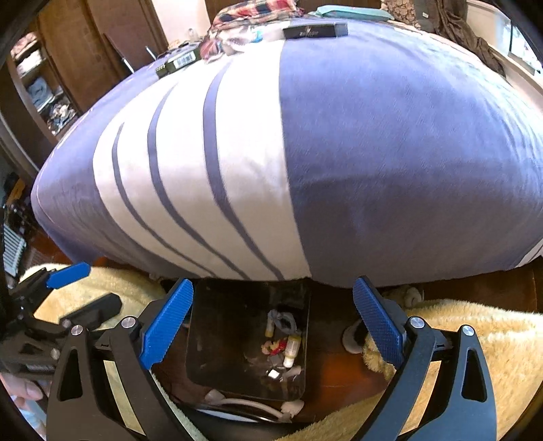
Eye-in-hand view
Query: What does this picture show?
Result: A gripper with blue-tipped fingers faces a bed with a blue-and-white striped cover, with a dark bin holding a few small items on the floor beside it.
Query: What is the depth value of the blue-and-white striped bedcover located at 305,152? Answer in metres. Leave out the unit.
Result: 0.112
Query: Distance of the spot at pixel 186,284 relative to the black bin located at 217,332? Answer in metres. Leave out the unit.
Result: 0.341
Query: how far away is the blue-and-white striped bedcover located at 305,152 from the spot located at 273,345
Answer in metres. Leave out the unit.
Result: 0.466
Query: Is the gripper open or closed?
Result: Open
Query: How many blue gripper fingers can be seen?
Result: Two
